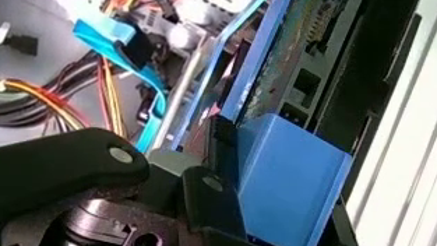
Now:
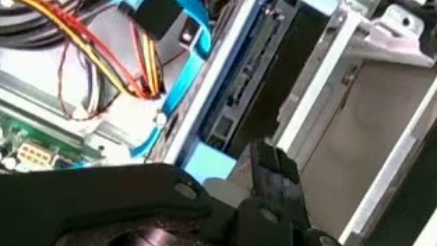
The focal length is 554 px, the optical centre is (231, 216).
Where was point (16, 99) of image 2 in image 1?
out of view
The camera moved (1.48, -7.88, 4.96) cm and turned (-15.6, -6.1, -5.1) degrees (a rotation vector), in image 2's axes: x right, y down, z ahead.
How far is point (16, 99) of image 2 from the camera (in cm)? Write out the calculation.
Match in image 1: out of view, so can't triangulate
Estimated depth ~ 35.0 cm
